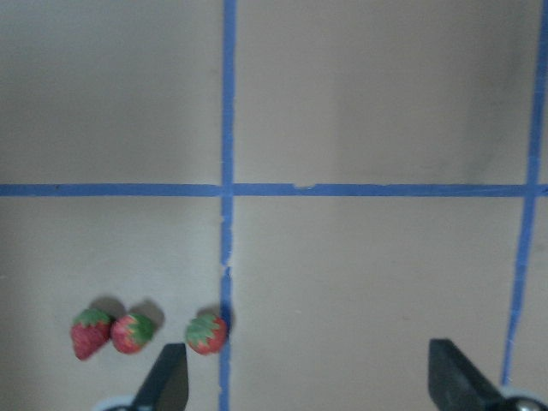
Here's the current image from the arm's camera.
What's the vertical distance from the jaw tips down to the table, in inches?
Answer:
6.6
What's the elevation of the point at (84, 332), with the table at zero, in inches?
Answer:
1.1
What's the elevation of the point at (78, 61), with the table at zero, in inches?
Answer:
0.0
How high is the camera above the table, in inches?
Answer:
12.5
